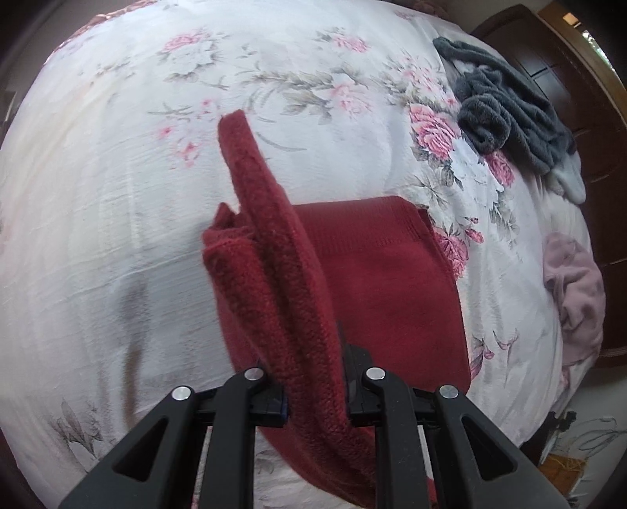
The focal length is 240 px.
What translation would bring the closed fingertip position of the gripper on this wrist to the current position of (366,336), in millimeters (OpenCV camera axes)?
(62, 45, 133)

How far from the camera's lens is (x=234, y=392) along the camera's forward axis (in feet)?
0.215

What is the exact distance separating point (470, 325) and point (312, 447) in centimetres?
34.1

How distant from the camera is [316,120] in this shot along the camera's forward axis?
1.057ft

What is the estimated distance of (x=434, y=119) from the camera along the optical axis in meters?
0.369

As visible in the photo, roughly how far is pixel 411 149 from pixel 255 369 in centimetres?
39.5

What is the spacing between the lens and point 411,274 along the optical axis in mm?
292

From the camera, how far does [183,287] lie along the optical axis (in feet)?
0.783

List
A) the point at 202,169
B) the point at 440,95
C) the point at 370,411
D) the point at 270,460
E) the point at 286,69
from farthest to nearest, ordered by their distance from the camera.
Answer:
the point at 440,95 → the point at 286,69 → the point at 202,169 → the point at 270,460 → the point at 370,411

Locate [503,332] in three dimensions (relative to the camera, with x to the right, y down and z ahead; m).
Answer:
(0.347, 0.120, 0.324)

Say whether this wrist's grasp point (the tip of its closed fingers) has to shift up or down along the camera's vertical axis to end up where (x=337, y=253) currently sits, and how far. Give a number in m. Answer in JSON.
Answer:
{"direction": "up", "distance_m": 0.051}

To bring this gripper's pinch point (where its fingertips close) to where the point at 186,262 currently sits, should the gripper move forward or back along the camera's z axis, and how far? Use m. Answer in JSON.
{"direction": "forward", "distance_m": 0.115}

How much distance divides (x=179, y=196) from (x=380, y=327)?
0.968 ft

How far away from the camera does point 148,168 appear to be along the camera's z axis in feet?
0.829

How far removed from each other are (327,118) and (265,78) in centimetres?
14.2

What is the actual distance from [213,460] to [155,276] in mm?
250

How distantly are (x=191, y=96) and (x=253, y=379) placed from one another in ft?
1.379

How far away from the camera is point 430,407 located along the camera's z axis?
64 mm

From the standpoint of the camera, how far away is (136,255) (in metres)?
0.230

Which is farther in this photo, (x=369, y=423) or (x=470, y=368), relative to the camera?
(x=470, y=368)

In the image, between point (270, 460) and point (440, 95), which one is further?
point (440, 95)

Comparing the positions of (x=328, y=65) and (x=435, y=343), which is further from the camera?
(x=328, y=65)

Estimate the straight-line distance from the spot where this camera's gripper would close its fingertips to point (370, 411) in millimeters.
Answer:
71

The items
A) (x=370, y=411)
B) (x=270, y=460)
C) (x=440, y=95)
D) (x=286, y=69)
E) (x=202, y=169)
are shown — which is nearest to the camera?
(x=370, y=411)

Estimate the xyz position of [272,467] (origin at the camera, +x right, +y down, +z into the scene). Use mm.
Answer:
(-48, 241, 210)

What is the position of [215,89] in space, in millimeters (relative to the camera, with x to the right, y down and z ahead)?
(-162, -295, 293)

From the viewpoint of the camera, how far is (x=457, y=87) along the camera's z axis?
0.402m
